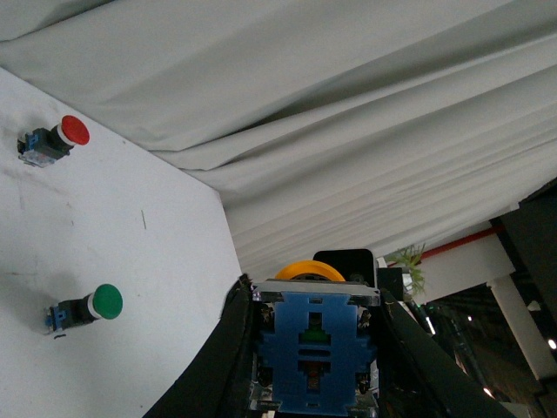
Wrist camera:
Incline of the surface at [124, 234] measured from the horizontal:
0°
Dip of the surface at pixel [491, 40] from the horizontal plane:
90°
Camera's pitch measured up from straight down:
79°
